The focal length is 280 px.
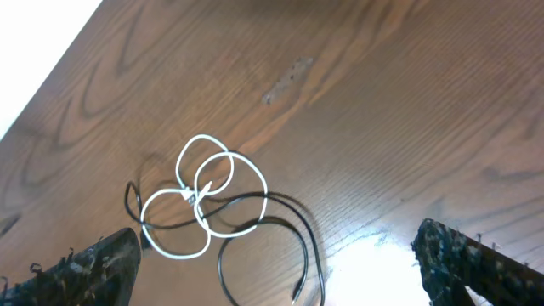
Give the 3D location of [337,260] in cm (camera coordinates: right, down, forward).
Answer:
(8.7, 14.1, 35.4)

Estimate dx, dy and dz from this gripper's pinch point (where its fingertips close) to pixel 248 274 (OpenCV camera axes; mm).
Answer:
(-29, 140, 298)

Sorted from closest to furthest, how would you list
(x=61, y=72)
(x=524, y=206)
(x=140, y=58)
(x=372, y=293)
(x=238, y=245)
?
(x=524, y=206) < (x=372, y=293) < (x=238, y=245) < (x=140, y=58) < (x=61, y=72)

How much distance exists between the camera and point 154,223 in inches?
17.15

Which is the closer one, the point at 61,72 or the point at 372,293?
the point at 372,293

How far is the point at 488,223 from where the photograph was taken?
302 millimetres

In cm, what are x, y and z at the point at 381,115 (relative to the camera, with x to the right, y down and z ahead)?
(13.3, -4.3, 32.8)

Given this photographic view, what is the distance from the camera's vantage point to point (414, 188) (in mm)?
322

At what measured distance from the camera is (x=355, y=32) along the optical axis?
0.330m

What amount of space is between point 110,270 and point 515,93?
0.381m

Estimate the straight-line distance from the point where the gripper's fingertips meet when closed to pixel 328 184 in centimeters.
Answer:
26.8

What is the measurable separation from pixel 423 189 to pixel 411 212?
31mm

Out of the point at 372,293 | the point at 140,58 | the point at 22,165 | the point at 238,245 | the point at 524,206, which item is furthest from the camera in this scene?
the point at 22,165

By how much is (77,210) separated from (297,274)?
0.398 m

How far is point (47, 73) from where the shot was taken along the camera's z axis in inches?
18.92

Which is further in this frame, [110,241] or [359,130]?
[359,130]

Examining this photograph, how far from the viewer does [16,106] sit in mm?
495

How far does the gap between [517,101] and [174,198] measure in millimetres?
445

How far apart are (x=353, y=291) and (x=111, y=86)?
0.469m

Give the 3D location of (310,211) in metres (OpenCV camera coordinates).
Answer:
(0.054, 0.078, 0.360)

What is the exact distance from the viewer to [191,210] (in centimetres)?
41.3

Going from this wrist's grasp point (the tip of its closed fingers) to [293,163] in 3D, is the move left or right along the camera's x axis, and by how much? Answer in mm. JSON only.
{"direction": "right", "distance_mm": 32}

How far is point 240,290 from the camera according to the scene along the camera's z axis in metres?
0.398

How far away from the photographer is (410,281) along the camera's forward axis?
33.0 cm

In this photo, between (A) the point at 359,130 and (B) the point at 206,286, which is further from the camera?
(B) the point at 206,286

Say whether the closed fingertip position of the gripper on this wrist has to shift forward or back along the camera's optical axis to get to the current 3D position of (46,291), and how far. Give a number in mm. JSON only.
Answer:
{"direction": "back", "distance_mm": 36}

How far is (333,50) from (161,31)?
256 mm
